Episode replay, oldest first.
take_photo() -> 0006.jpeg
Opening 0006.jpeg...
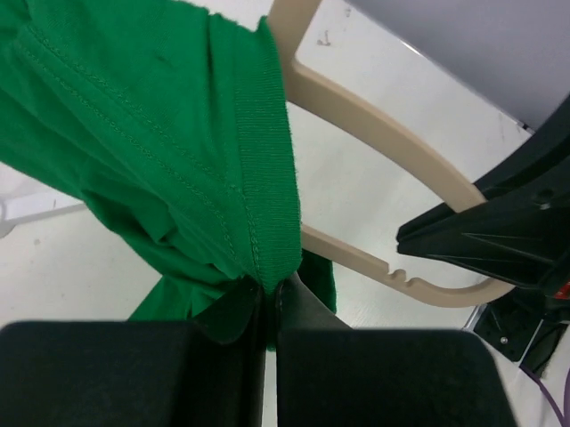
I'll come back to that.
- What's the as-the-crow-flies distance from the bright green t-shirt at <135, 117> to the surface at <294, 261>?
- Looks like 2.9 inches.
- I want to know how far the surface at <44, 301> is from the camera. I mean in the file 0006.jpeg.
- Maybe 17.8 inches.
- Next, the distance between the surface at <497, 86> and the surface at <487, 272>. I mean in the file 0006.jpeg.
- Somewhere around 21.5 inches.
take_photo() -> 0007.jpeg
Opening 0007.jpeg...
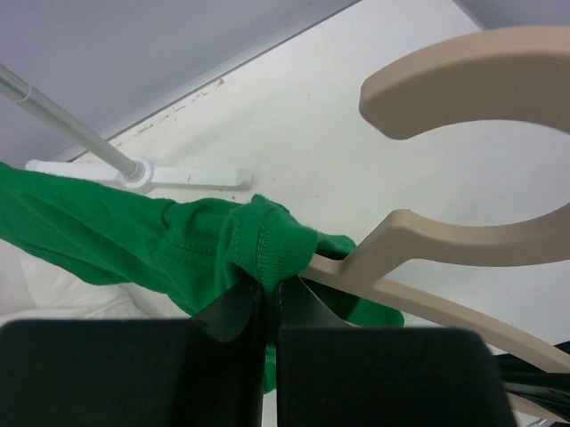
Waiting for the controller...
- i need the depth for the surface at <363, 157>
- Somewhere near 22.3 inches.
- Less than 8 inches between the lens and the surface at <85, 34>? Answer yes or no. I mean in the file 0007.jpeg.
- no
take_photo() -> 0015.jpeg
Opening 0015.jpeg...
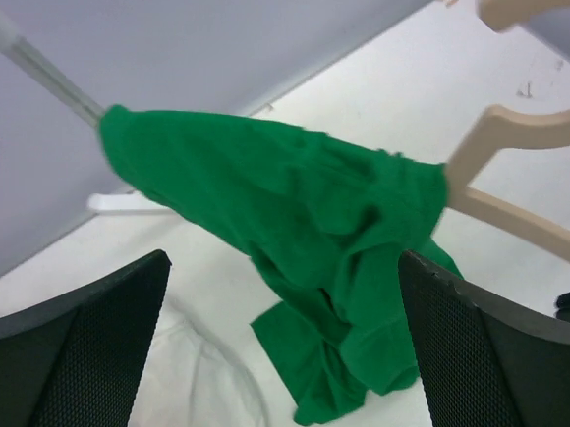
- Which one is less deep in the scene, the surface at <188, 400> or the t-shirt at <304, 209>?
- The closer one is the t-shirt at <304, 209>.
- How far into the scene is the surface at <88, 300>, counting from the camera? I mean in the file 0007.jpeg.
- Looks like 18.7 inches.
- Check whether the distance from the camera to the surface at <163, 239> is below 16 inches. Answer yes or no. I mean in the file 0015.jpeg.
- no
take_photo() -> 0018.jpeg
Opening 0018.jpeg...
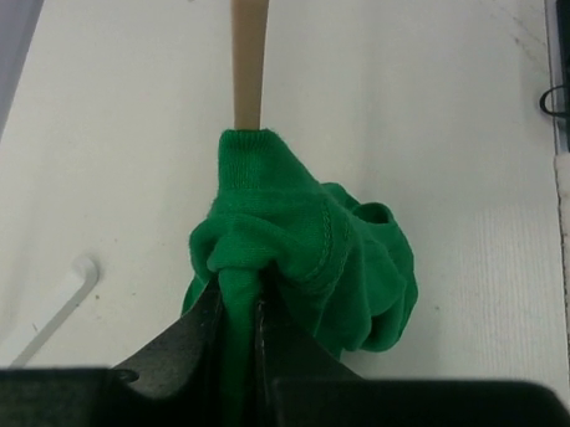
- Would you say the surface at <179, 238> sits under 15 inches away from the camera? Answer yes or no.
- no
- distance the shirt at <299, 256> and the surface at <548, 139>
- About 18.9 inches.
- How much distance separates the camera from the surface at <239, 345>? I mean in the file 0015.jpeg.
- I'd estimate 21.8 inches.
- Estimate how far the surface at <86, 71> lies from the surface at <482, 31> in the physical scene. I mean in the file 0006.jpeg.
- About 25.1 inches apart.
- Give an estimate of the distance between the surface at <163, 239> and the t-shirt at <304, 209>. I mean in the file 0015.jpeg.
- That's roughly 19.1 inches.
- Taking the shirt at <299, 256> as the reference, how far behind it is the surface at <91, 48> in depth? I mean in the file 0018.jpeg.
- Around 22.0 inches deeper.
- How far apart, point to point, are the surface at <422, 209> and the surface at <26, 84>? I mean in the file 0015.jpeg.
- About 20.2 inches.
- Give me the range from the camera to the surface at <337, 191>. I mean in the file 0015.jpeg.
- It's 7.7 inches away.
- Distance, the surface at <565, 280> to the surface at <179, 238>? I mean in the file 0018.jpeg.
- Close to 15.8 inches.
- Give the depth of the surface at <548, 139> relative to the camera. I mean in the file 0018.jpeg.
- Approximately 20.3 inches.
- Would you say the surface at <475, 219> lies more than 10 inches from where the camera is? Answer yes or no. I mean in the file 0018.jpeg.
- yes
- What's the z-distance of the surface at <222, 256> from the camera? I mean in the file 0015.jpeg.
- Looks like 23.9 inches.
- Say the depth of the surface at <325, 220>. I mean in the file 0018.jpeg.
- Roughly 5.4 inches from the viewpoint.
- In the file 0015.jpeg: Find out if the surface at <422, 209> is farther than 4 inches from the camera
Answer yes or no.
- yes
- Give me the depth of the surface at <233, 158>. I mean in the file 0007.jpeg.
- Depth: 22.7 inches.
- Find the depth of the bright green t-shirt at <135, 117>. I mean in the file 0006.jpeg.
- It's roughly 4.6 inches from the lens.
